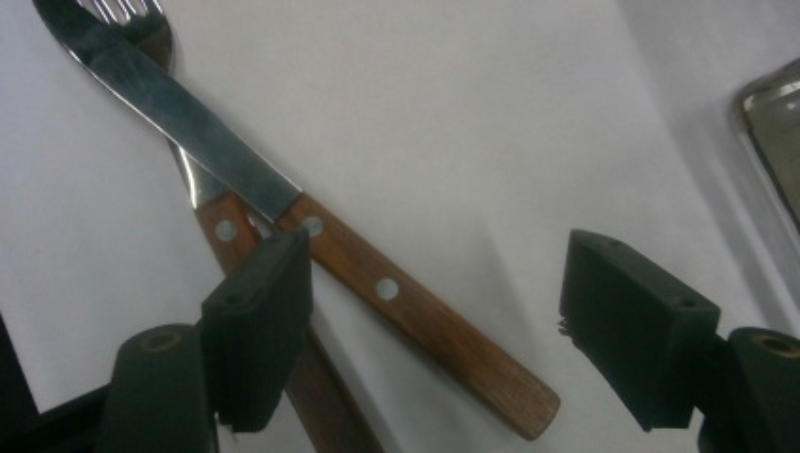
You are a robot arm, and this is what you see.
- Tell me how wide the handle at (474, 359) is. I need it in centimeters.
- Roughly 1.4 centimeters.
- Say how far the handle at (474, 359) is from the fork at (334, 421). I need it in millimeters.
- Roughly 44 millimeters.
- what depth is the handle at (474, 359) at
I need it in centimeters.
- Roughly 11.8 centimeters.
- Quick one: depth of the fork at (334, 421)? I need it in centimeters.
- Roughly 11.7 centimeters.
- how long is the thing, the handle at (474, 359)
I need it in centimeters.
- Roughly 9.7 centimeters.
